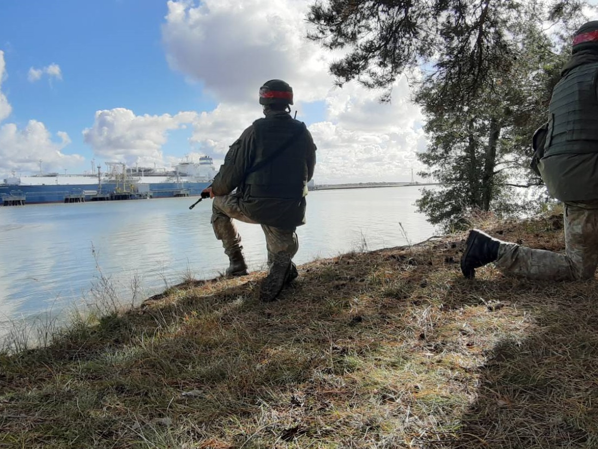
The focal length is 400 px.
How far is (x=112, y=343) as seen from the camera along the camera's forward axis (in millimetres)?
2678

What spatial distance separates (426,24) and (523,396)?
553cm

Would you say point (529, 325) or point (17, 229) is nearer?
point (529, 325)

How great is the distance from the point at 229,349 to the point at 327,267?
239 cm

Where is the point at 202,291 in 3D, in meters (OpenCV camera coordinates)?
(-0.98, 0.68, 4.00)

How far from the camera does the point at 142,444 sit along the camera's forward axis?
4.75 feet

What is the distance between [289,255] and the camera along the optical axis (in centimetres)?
384

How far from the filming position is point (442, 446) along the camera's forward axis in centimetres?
136

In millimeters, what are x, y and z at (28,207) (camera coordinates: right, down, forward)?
(-44931, -2784, 64293)

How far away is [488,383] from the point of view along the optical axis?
172 centimetres

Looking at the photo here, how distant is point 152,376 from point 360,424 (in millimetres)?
1133

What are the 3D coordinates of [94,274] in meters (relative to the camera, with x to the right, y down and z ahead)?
(-3.90, 0.94, 7.40)

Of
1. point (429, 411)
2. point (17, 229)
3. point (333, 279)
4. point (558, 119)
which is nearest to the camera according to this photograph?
point (429, 411)

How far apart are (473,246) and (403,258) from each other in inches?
47.7

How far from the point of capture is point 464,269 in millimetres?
3317

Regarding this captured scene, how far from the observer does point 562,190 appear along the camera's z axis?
10.1 feet

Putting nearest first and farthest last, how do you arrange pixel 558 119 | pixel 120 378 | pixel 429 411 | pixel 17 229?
1. pixel 429 411
2. pixel 120 378
3. pixel 558 119
4. pixel 17 229

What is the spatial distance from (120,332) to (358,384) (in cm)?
193

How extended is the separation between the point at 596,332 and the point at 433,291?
3.60ft

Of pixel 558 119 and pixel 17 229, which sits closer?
pixel 558 119

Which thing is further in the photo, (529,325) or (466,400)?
(529,325)

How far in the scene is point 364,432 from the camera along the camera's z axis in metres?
1.46

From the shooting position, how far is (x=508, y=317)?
2446 mm
